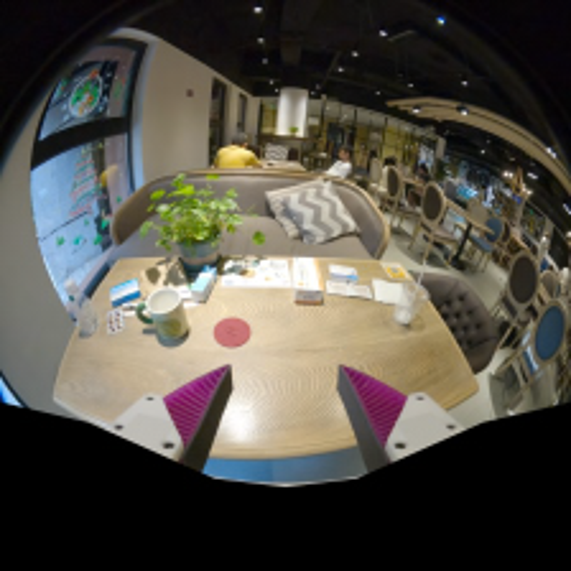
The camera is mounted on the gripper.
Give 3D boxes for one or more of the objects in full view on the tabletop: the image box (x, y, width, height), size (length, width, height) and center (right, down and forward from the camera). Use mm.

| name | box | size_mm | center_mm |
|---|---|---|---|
| white mug | [138, 288, 51, 54] | [112, 91, 96] | [-282, 74, 458] |

